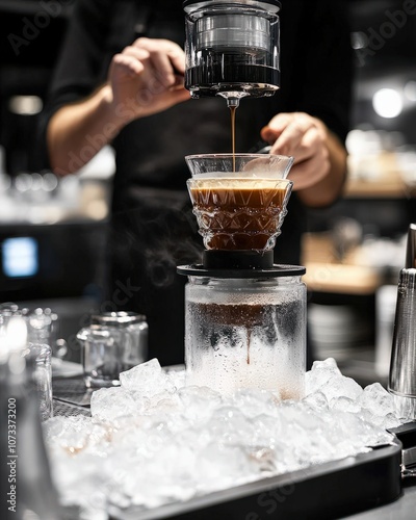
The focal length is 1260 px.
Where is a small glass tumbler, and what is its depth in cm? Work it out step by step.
Pixel: (41, 375)
Endpoints: (36, 343), (48, 418)
Apparent size = sqrt((48 - 36)**2 + (418 - 343)**2) = 76 px
Physical size ~ 7.0 cm
Distance from the camera = focal length * physical size / apparent size = 1260 * 7.0 / 76 = 116.1 cm
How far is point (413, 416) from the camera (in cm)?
114.2
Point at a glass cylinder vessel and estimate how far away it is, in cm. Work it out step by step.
Pixel: (247, 333)
Endpoints: (185, 321), (305, 343)
Apparent size = sqrt((305 - 185)**2 + (343 - 321)**2) = 122 px
Physical size ~ 10.9 cm
Distance from the camera = focal length * physical size / apparent size = 1260 * 10.9 / 122 = 112.6 cm
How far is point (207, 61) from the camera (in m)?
1.139
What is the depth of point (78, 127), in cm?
175.5
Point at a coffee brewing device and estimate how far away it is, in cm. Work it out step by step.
Pixel: (242, 279)
Endpoints: (234, 154), (251, 387)
Apparent size = sqrt((251 - 234)**2 + (387 - 154)**2) = 234 px
Physical size ~ 21.0 cm
Distance from the camera = focal length * physical size / apparent size = 1260 * 21.0 / 234 = 113.1 cm
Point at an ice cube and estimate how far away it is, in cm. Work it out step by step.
Pixel: (147, 379)
Endpoints: (120, 378), (173, 380)
Apparent size = sqrt((173 - 120)**2 + (380 - 378)**2) = 53 px
Physical size ~ 5.0 cm
Distance from the camera = focal length * physical size / apparent size = 1260 * 5.0 / 53 = 118.9 cm
